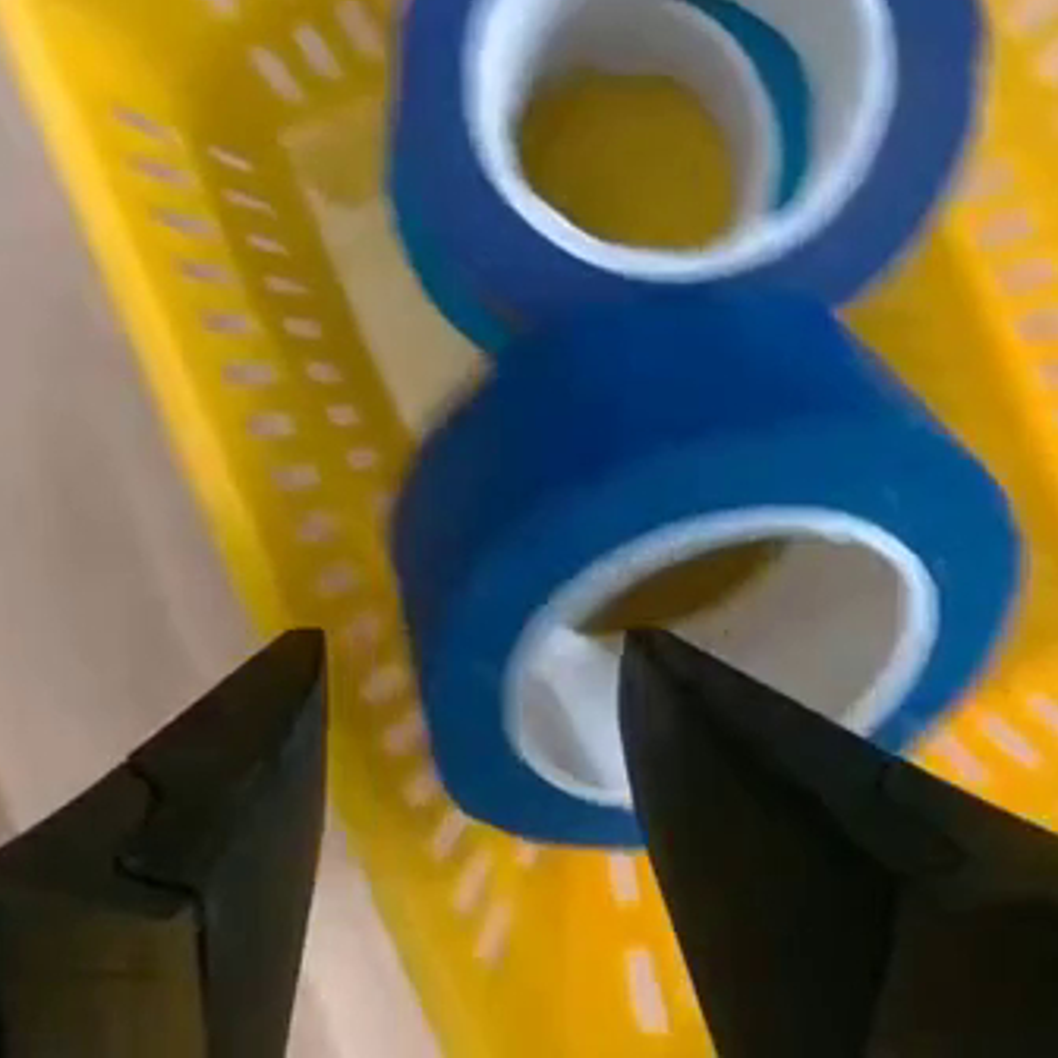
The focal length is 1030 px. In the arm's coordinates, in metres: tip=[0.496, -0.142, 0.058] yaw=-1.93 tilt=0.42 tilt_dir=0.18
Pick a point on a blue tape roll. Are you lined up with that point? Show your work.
Blue tape roll: at (719, 524)
Where the gripper would land: (485, 667)
Offset right in the image ≈ 0.023 m
Offset up in the image ≈ 0.016 m
Image right, in the arm's axes = (cos(yaw), sin(yaw)) = (cos(-1.93), sin(-1.93)) = (-0.352, -0.936)
Image up, in the arm's axes = (-sin(yaw), cos(yaw)) = (0.936, -0.352)
Move = offset right * image right + offset up * image up = 0.023 * (-0.352, -0.936) + 0.016 * (0.936, -0.352) = (0.007, -0.027) m
New position = tip + move = (0.496, -0.142) + (0.007, -0.027) = (0.503, -0.169) m
Distance to move = sqrt(0.007^2 + (-0.027)^2) = 0.028 m
Lined up (within 0.02 m)? 0.028 >= 0.02, so no
